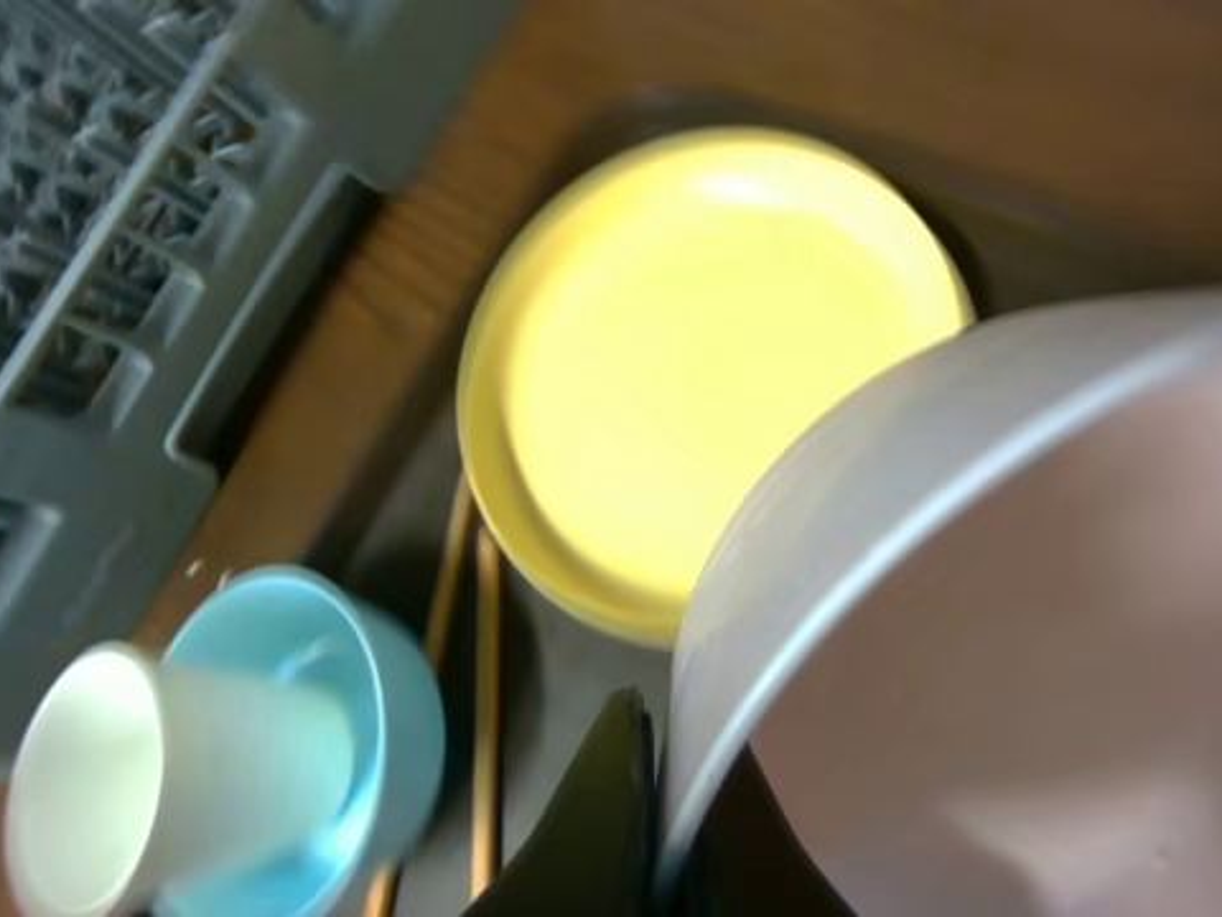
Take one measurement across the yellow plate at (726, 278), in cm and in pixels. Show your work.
Physical size ≈ 18.7 cm
Opposite edges: (500, 542), (852, 159)
Size in the image = √((852 - 500)² + (542 - 159)²) = 520 px
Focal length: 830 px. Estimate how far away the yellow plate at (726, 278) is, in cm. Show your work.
Distance = focal length × physical size / size in the image = 830 × 18.7 / 520 = 29.8 cm
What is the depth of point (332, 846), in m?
0.284
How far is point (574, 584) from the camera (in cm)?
29.6
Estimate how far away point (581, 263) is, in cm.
33.6
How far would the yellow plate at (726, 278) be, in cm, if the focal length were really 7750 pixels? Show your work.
Distance = focal length × physical size / size in the image = 7750 × 18.7 / 520 = 278.7 cm
